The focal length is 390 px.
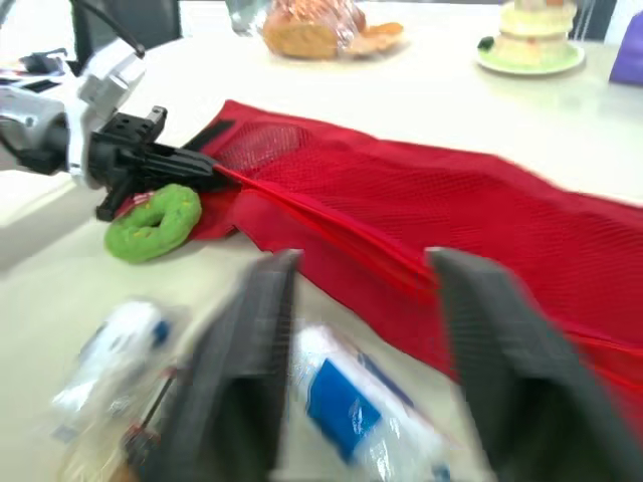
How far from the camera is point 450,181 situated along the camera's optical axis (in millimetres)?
272

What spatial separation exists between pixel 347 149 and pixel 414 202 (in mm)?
84

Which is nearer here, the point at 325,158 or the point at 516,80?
the point at 325,158

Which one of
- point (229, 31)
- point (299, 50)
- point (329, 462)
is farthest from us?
point (229, 31)

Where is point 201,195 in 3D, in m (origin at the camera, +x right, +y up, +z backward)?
(-0.099, 0.038, -0.315)

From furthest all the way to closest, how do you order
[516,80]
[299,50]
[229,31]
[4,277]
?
[229,31] > [299,50] > [516,80] > [4,277]

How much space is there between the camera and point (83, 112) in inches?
10.75

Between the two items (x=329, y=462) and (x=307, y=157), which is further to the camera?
(x=307, y=157)

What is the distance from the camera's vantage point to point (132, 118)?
0.308m

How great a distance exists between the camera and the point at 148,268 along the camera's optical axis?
0.280 meters

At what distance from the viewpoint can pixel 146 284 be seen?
0.881 feet

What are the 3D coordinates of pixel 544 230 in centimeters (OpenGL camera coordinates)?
(13.5, 0.7, -23.9)

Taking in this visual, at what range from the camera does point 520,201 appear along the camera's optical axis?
0.253 m

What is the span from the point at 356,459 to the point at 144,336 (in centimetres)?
13.0

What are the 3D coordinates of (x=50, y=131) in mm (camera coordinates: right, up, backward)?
(-200, 82, -282)

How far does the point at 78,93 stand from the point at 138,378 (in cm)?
20.0

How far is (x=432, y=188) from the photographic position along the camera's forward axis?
27.4 centimetres

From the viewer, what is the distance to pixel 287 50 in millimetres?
549

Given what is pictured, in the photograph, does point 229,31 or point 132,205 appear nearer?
point 132,205

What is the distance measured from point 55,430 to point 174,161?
7.55 inches

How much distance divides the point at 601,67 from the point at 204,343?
0.534 m

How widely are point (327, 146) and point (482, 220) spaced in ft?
0.467

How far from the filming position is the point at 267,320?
0.066 m
